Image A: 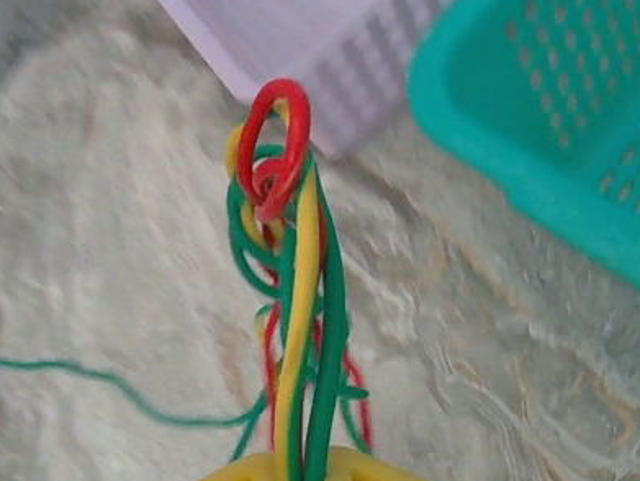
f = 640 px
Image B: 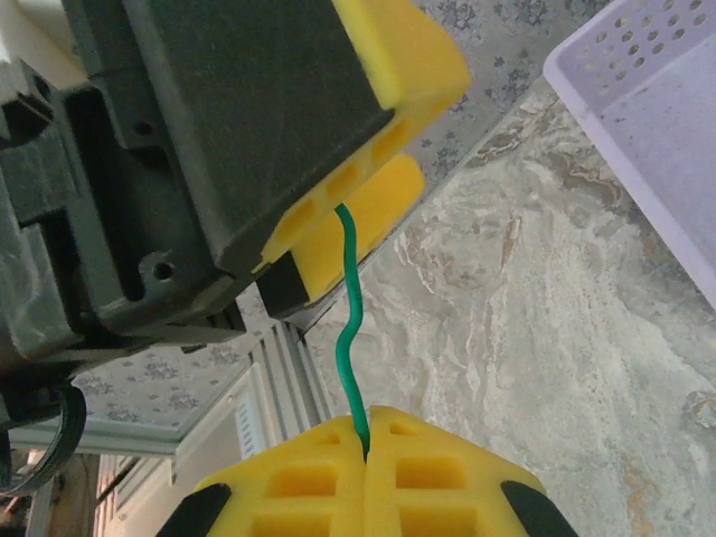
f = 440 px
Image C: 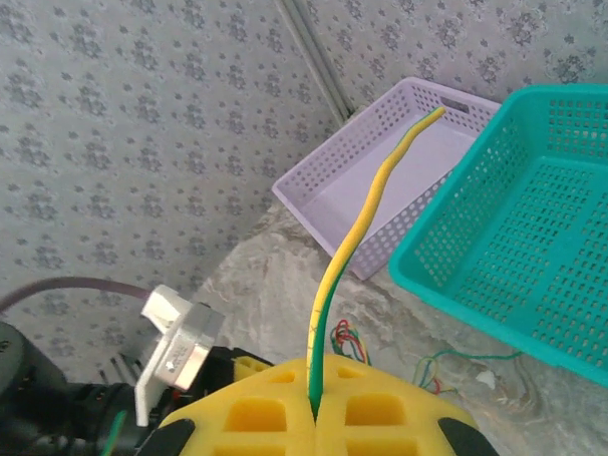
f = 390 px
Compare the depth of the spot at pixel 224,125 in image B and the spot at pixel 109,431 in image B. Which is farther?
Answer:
spot at pixel 109,431 in image B
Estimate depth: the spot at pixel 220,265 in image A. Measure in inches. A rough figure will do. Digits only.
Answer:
14
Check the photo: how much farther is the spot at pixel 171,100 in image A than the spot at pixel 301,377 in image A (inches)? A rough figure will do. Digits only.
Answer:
13
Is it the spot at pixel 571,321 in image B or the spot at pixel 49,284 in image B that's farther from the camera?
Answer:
spot at pixel 571,321 in image B
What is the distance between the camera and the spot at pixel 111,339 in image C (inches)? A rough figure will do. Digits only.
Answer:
30
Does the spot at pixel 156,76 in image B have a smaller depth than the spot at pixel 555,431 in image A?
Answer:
Yes.
